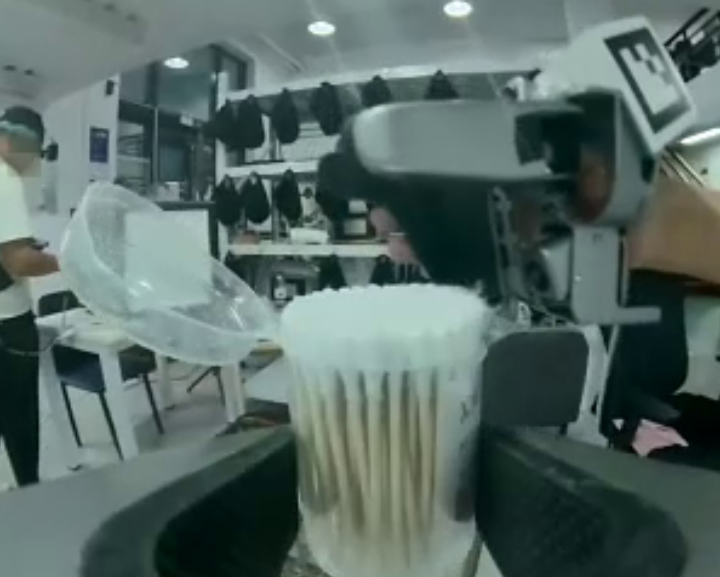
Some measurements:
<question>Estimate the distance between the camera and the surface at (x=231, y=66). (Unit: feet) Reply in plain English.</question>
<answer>The camera is separated from the surface at (x=231, y=66) by 21.0ft.</answer>
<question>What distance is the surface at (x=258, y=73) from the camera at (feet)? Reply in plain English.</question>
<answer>The distance between the lens and the surface at (x=258, y=73) is 22.4ft.</answer>
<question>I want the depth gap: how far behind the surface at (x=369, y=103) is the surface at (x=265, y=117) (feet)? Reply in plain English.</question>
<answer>The depth of the surface at (x=265, y=117) exceeds that of the surface at (x=369, y=103) by 0.8ft.</answer>
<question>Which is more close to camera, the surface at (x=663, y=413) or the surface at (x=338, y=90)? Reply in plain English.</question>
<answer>Comparing the surface at (x=663, y=413) with the surface at (x=338, y=90), the nearer to the camera is the surface at (x=663, y=413).</answer>
